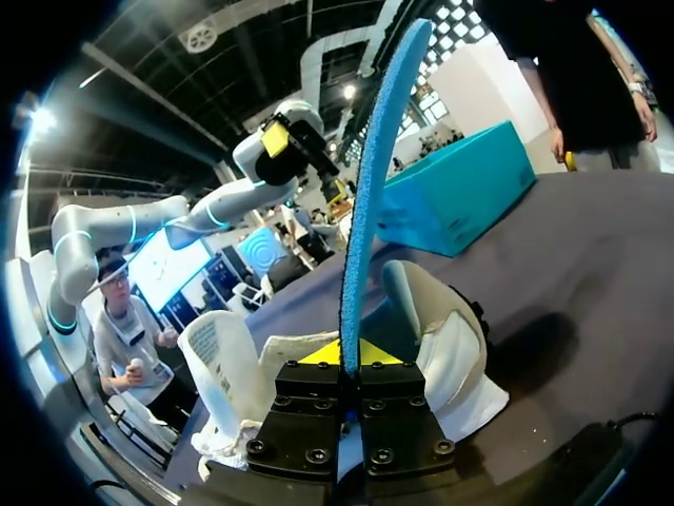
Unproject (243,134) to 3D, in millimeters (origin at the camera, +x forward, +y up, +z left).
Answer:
(5815, 4098, 3542)

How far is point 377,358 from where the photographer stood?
0.091 meters

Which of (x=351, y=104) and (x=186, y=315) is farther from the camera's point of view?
(x=351, y=104)

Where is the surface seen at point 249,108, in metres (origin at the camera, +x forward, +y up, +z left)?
(4.879, 4.438, 3.013)

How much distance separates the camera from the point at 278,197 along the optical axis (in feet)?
1.631

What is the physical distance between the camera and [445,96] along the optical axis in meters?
4.425

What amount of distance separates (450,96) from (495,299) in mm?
6532

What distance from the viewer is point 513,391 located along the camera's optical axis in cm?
10.3

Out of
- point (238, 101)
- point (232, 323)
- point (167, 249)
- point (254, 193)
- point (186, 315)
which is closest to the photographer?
point (232, 323)

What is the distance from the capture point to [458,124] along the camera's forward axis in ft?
15.797

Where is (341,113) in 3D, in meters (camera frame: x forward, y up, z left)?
(6.813, 5.310, 0.365)

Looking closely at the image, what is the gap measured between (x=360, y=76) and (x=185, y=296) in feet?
25.973

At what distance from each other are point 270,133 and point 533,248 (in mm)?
333

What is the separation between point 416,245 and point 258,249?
3.040 meters

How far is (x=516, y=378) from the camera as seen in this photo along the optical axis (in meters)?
0.109

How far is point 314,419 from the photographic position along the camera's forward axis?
6.1cm

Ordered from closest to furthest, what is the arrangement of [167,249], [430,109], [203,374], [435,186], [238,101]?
1. [203,374]
2. [435,186]
3. [167,249]
4. [238,101]
5. [430,109]

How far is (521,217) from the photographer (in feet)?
0.891

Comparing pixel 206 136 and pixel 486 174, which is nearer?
pixel 486 174

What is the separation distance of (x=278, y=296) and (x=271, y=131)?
0.712 meters

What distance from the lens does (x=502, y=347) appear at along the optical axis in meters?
0.141

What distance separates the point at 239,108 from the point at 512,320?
7.066m
